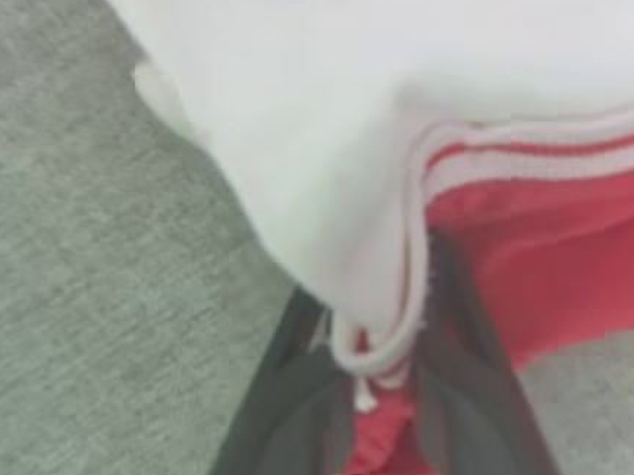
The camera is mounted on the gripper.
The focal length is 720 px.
**Give the depth of the point at column 269, row 87 relative to the camera. I need it in cm.**
9.4 cm.

**What's the camera's distance to the point at column 176, row 93? I need it in cm.**
9.9 cm.

**Could you work out the distance between the point at column 266, row 115 and the point at column 530, row 176? I need it in cm.**
3.6 cm.

**What depth does the camera see the point at column 573, row 153 at? I need it in cm.**
9.3 cm.

**Quick check: how far is the point at column 269, row 87 from the point at column 411, row 318? I need it in cm.**
3.5 cm.

**Work out how far the point at column 53, row 320 is from the camera's viewpoint. I need it in cm.**
11.2 cm.

**Let me check the distance from the point at column 53, row 320 to the point at column 573, row 153. I need it in cm.**
7.9 cm.

**From this vantage point, how far off is the point at column 530, row 176? I need it in cm.**
9.3 cm.

